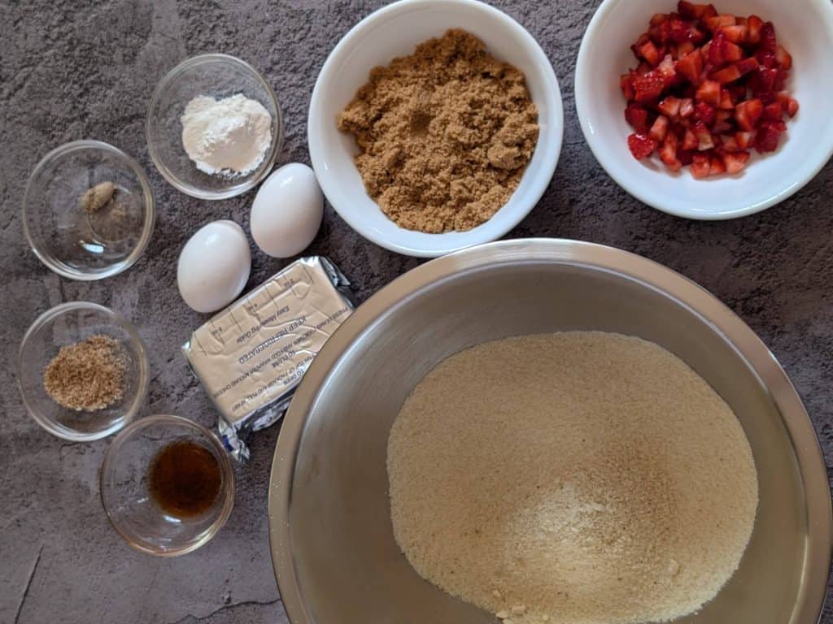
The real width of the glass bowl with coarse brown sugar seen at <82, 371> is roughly 8.3 cm.
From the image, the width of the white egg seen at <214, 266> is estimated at 4.2 cm.
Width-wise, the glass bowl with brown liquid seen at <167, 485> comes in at 8.4 cm.
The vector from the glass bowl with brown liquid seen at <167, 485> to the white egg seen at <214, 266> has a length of 14.0 cm.
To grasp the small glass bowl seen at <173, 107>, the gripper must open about 8.5 cm.
